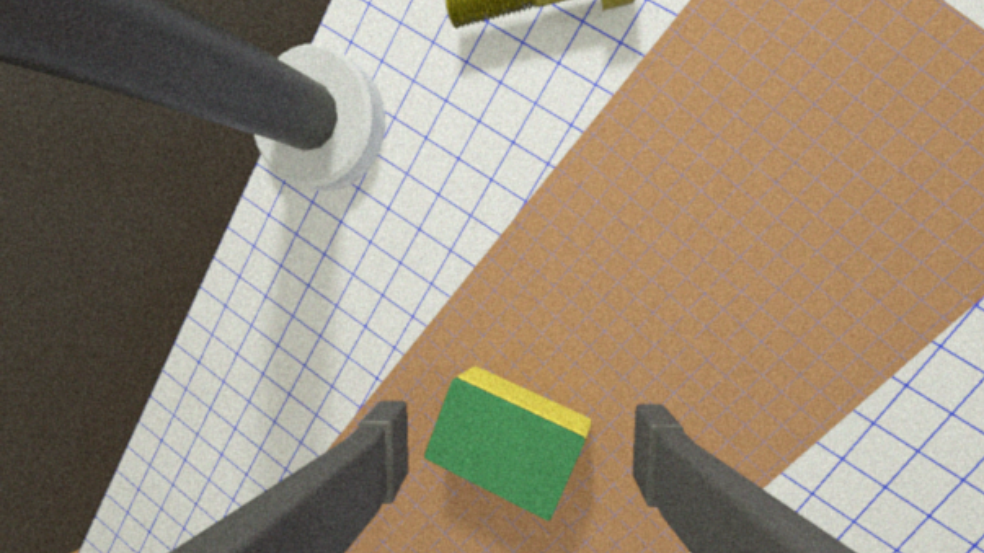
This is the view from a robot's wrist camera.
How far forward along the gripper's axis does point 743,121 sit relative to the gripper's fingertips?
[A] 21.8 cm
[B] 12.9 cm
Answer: [B] 12.9 cm
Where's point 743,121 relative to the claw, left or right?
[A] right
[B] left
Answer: [A] right
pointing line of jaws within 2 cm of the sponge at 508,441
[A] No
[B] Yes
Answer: [A] No
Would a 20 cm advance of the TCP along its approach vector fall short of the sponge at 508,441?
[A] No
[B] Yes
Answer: [A] No
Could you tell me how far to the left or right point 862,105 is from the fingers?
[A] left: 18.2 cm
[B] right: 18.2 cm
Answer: [B] right: 18.2 cm
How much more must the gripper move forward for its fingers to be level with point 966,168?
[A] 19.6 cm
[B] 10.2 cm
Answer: [B] 10.2 cm
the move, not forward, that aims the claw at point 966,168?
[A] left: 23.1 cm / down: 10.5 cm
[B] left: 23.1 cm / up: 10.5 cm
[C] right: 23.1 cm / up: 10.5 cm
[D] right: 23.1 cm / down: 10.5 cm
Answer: [C] right: 23.1 cm / up: 10.5 cm
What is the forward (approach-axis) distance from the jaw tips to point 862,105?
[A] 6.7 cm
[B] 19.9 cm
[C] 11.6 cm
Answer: [C] 11.6 cm
